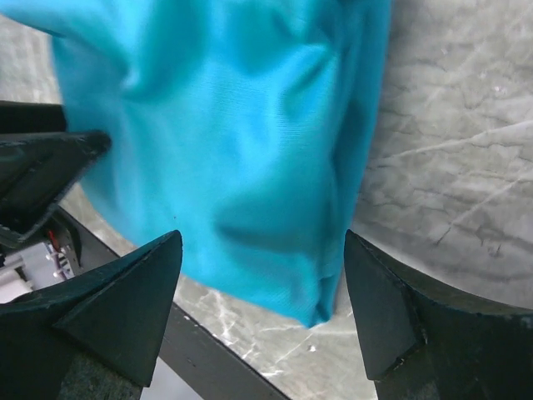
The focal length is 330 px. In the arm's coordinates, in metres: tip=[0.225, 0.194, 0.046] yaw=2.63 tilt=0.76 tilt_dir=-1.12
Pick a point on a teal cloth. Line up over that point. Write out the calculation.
Teal cloth: pixel (236, 106)
Where the gripper would land: (273, 231)
Gap right in the image ≈ -0.022 m
Gap up in the image ≈ 0.054 m
Image right, in the arm's axes = (cos(yaw), sin(yaw)) = (cos(2.63), sin(2.63)) = (-0.872, 0.490)
Image up, in the arm's axes = (-sin(yaw), cos(yaw)) = (-0.490, -0.872)
Move = gap right × image right + gap up × image up = -0.022 × (-0.872, 0.490) + 0.054 × (-0.490, -0.872) = (-0.007, -0.058) m
New position = tip + move = (0.225, 0.194) + (-0.007, -0.058) = (0.218, 0.136) m
Distance to move = √((-0.007)² + (-0.058)²) = 0.058 m
Lined up before moving (within 0.02 m)? 0.058 ≥ 0.02, so no
